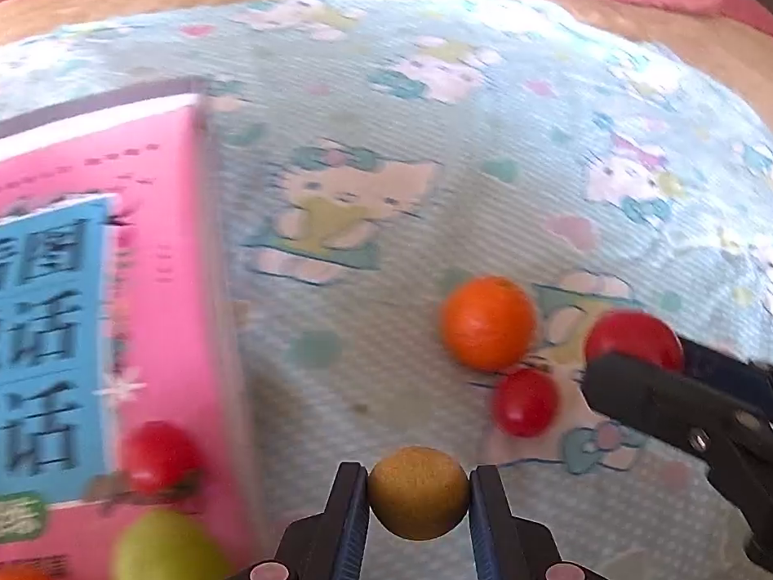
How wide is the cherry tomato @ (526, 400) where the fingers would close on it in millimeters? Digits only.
28

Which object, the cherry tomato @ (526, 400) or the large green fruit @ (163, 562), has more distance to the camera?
cherry tomato

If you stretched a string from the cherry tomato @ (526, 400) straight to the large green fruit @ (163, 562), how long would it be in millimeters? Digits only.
150

